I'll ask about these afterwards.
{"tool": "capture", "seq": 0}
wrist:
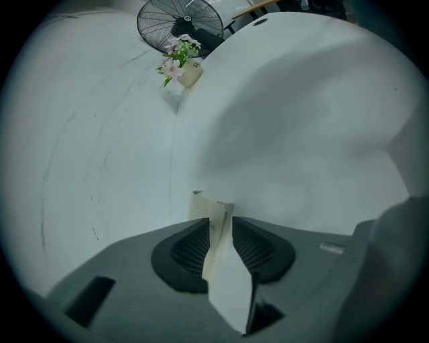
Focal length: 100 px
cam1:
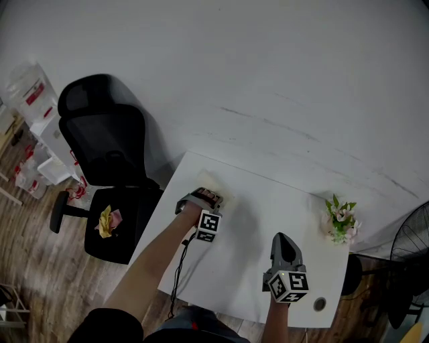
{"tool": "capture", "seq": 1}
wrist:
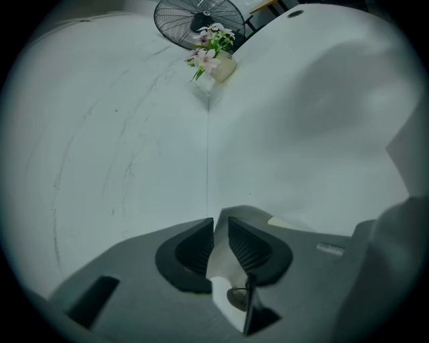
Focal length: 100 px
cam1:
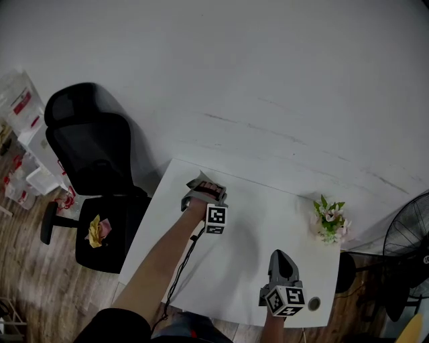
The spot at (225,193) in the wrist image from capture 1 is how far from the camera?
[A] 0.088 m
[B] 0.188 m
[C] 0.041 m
[B]
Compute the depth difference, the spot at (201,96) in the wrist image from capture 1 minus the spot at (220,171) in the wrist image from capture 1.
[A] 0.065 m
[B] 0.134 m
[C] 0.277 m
[B]
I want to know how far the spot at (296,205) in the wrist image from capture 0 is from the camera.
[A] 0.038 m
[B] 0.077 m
[B]
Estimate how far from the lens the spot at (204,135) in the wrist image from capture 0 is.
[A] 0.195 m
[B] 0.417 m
[A]
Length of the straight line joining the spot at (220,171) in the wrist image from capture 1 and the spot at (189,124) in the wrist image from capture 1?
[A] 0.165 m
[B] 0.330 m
[A]
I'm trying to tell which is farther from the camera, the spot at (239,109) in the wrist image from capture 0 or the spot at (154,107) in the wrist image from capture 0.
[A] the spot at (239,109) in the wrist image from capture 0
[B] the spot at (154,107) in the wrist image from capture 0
[B]
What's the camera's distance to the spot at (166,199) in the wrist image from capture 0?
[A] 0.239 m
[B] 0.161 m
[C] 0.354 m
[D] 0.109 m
[A]
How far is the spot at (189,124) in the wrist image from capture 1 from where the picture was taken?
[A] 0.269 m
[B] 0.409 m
[A]
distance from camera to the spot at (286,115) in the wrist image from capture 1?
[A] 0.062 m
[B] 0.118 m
[B]
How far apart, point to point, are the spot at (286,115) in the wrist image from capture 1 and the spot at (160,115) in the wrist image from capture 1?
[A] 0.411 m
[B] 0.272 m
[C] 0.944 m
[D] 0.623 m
[B]
